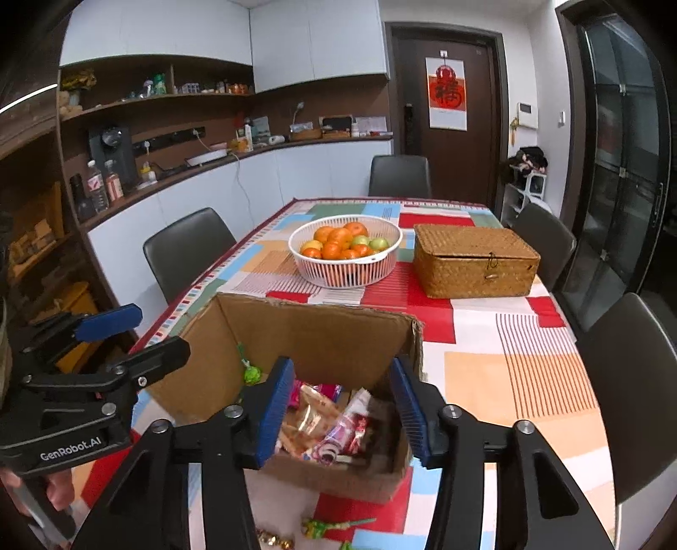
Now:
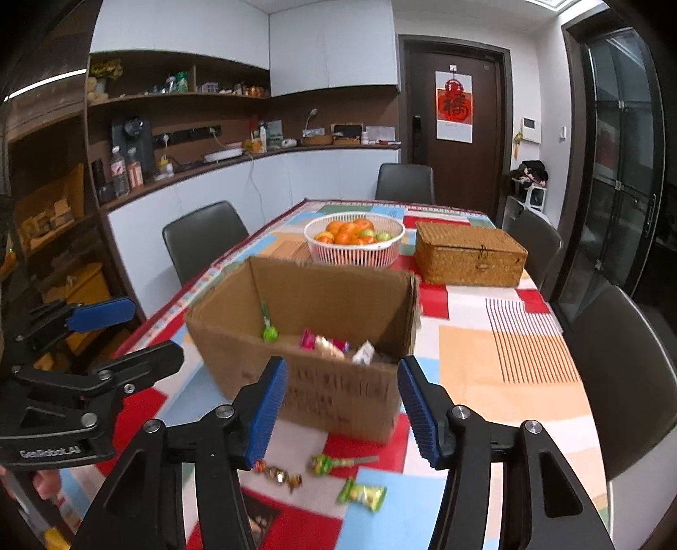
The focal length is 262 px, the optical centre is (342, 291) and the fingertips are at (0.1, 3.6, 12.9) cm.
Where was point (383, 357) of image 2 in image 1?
[381, 403]
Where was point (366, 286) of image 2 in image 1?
[358, 326]
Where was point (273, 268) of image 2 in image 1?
[247, 307]
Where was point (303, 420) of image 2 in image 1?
[293, 479]
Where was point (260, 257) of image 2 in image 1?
[230, 295]
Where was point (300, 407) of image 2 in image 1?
[289, 463]
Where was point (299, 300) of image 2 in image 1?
[279, 341]
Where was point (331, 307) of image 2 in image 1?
[317, 350]
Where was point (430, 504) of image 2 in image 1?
out of view
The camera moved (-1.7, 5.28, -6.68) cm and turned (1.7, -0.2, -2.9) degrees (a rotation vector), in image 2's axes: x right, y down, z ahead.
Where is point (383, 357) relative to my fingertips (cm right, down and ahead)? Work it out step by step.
In image 1: (381, 403)
Lens distortion: too large to triangulate
Depth ≈ 36.6 cm
Right of the camera ≈ 6.0 cm
Down from the camera ≈ 9.6 cm
Offset = (right, down, depth) - fingertips = (6.0, 9.6, 36.6) - (0.1, 3.6, 12.9) = (5.9, 6.0, 23.7) cm
Between the fingers? no
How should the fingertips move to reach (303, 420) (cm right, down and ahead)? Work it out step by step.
In image 1: (293, 479)
Lens distortion: too large to triangulate
Depth ≈ 27.8 cm
Right of the camera ≈ -4.5 cm
Down from the camera ≈ 15.2 cm
Offset = (right, down, depth) - fingertips = (-4.5, 15.2, 27.8) - (0.1, 3.6, 12.9) = (-4.6, 11.6, 14.9) cm
Between the fingers? no
